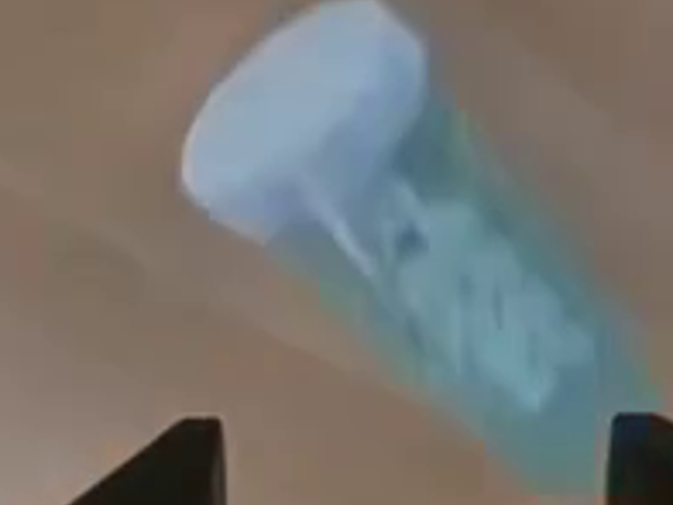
Give me the range from the camera to the white cap at x=310, y=111. I need it in inches. A rough figure will do.
Answer:
4 inches
Give me the range from the camera to the spot at pixel x=125, y=503. I need it in inches. A rough figure will do.
Answer:
3 inches
Give me the range from the camera to the spot at pixel x=616, y=49. I need it in inches. A rough figure will do.
Answer:
5 inches
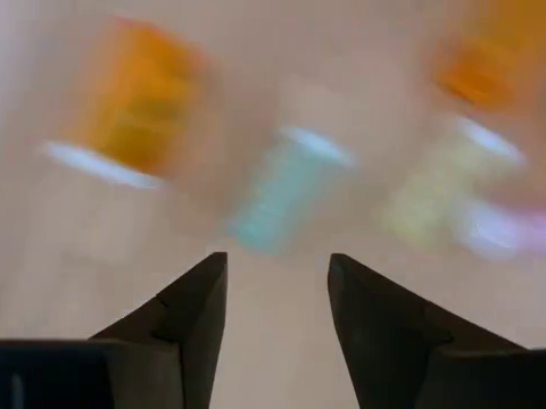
Give me the range from the camera to the pale teal bottle at x=279, y=190. I need it in inches. A rough figure will do.
Answer:
8 inches
Give me the range from the camera to the spot at pixel x=8, y=285. I need it in inches. A rough figure will do.
Answer:
8 inches
Give me the range from the camera to the spot at pixel x=367, y=345. I need it in inches. A rough figure will do.
Answer:
3 inches
